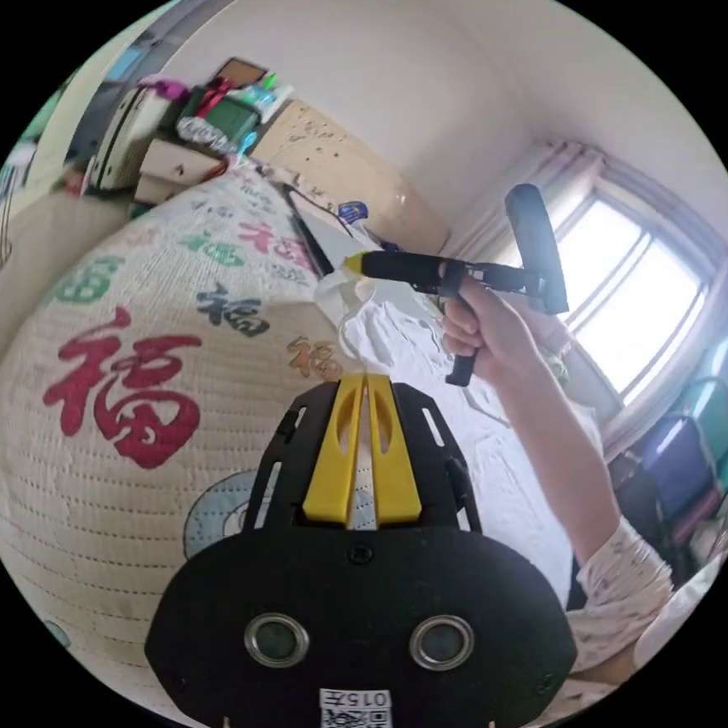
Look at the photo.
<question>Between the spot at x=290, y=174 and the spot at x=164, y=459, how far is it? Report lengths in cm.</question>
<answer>183.0 centimeters</answer>
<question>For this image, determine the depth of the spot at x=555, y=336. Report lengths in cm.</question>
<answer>108.0 centimeters</answer>
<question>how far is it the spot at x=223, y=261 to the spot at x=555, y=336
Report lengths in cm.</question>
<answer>153.4 centimeters</answer>
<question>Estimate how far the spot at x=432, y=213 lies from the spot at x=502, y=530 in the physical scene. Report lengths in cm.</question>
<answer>270.1 centimeters</answer>
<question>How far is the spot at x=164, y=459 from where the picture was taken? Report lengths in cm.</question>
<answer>10.5 centimeters</answer>
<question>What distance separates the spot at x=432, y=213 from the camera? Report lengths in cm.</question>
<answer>214.7 centimeters</answer>
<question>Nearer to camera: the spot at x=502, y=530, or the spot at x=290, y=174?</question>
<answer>the spot at x=502, y=530</answer>
